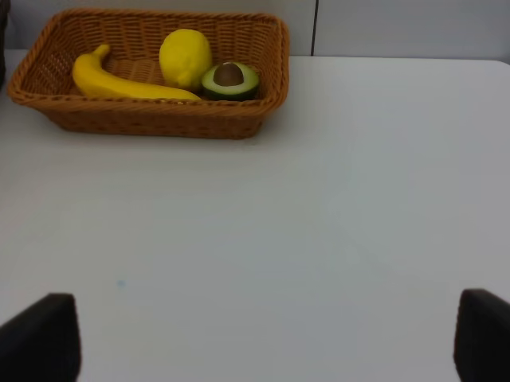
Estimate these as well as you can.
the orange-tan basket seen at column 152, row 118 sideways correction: 11.1 centimetres left
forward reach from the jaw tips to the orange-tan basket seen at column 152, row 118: 40.7 centimetres
